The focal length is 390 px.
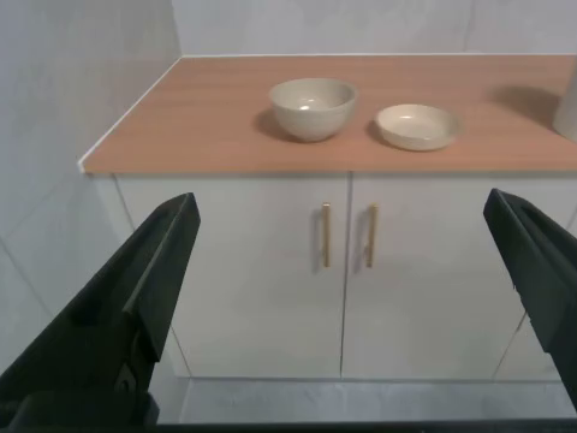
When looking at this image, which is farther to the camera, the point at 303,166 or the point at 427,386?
the point at 427,386

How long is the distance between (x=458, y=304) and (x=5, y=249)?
77.1 centimetres

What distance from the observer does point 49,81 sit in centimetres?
56.1

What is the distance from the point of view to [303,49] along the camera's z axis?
1036 millimetres

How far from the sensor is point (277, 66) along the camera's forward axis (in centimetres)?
96.3

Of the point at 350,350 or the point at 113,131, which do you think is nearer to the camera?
the point at 113,131

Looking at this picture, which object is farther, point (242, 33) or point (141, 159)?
point (242, 33)

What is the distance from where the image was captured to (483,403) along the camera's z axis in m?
0.993

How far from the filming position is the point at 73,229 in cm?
61.6

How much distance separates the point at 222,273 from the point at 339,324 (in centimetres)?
28.3

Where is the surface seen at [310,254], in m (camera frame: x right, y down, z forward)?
(0.042, 0.070, 0.728)

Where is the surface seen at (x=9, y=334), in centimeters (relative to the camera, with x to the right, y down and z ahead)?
(-34.5, 14.7, 50.2)

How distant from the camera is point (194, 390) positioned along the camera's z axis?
43.30 inches

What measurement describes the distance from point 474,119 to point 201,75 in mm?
609

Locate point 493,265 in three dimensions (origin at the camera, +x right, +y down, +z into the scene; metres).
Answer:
(0.390, 0.092, 0.716)

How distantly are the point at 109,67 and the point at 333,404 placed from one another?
0.943 meters

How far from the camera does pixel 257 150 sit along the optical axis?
612mm

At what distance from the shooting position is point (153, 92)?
840mm

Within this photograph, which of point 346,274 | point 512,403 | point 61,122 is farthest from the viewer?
point 512,403

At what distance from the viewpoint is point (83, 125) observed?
0.633 metres

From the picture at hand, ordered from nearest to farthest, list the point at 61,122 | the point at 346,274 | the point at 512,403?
the point at 61,122
the point at 346,274
the point at 512,403

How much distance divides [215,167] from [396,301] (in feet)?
1.502

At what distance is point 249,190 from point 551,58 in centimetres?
90.2
